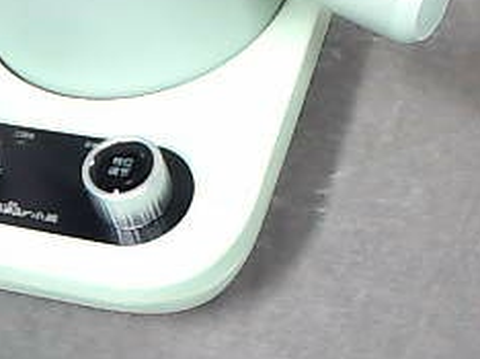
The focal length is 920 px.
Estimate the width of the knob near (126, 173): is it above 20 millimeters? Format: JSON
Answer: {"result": true}
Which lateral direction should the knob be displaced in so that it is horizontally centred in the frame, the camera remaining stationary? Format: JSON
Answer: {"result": "right"}
